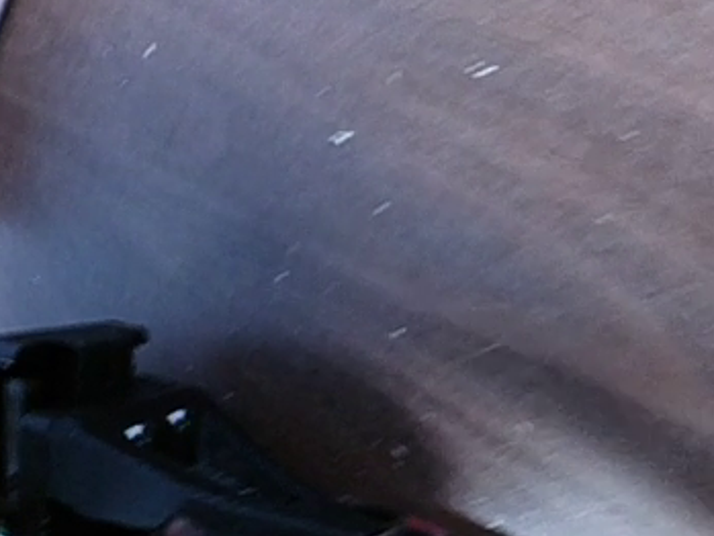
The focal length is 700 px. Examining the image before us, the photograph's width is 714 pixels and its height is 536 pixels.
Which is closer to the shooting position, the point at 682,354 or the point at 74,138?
the point at 682,354

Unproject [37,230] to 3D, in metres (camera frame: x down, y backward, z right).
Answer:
(-0.021, -0.321, -0.158)

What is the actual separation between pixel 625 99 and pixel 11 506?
0.17 m

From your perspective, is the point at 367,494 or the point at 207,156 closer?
the point at 367,494

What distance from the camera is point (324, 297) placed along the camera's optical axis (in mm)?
195

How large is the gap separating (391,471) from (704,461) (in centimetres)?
8.0

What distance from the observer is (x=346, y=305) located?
18.9cm

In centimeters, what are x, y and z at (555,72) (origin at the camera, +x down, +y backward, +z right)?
(-4.7, -15.7, 4.7)

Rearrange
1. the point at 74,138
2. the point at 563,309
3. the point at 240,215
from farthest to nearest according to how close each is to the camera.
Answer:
1. the point at 74,138
2. the point at 240,215
3. the point at 563,309

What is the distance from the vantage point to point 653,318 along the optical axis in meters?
0.14

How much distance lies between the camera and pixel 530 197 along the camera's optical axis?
0.519 feet

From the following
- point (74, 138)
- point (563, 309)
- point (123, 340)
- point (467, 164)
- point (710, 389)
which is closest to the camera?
point (710, 389)

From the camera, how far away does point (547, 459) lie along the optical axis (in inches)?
5.81

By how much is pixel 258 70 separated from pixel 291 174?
0.04 meters

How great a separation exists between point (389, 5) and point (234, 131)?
69mm

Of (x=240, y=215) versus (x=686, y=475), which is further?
(x=240, y=215)

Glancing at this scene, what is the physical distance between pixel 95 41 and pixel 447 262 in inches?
8.95

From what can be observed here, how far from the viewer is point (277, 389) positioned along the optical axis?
202 millimetres

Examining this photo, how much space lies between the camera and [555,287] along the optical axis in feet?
0.50

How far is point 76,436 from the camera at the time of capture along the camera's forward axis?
0.489 ft

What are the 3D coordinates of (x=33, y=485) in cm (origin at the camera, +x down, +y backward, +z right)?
(5.1, -14.9, -7.8)

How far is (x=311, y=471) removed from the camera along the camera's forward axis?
190 mm
